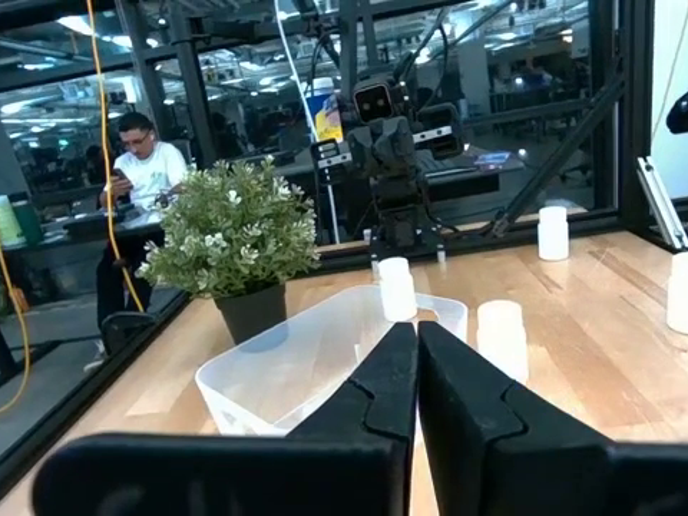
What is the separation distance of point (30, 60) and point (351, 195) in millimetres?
3252

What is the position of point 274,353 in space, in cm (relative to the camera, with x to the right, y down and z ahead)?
(-6.1, 8.4, 40.9)

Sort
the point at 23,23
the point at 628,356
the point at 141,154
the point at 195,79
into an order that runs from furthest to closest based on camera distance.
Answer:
the point at 23,23, the point at 141,154, the point at 195,79, the point at 628,356

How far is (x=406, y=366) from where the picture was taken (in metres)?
0.079

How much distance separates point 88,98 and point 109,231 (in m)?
1.900

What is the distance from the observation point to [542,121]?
3.031 metres

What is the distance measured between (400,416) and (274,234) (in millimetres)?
446

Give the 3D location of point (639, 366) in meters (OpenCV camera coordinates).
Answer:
(0.257, 0.094, 0.390)

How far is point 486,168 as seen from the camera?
3.622ft

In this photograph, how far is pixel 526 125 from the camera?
3032mm

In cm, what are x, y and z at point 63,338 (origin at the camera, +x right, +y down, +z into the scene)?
(-171.7, 49.8, 287.2)

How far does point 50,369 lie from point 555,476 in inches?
119.69

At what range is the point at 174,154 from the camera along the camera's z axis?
8.999ft

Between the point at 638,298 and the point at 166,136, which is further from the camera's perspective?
the point at 166,136

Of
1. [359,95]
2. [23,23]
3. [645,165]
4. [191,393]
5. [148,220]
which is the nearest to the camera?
[191,393]

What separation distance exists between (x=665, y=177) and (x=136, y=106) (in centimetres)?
327.3

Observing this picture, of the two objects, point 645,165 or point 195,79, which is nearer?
point 645,165

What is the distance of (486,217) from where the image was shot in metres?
0.811

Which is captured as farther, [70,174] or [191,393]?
[70,174]

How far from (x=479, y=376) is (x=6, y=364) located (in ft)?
10.385

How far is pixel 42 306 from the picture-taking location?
3.563 m

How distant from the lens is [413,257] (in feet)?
2.447

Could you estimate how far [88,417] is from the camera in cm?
47.3
